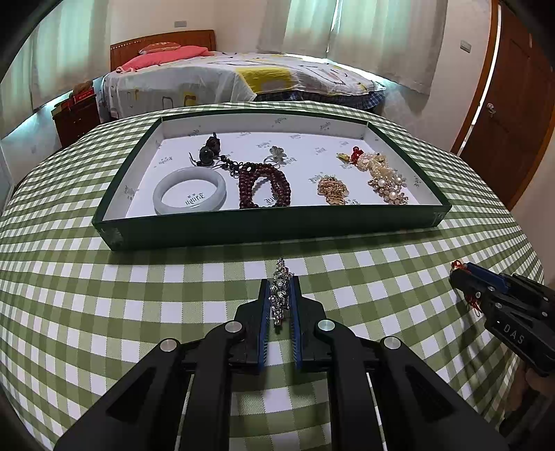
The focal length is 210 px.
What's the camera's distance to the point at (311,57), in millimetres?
1376 millimetres
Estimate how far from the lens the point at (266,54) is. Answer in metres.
1.462 metres
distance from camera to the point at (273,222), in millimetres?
144 millimetres
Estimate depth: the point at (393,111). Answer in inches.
53.5 inches
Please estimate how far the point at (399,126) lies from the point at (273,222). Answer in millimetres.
636 millimetres
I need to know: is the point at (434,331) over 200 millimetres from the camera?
no
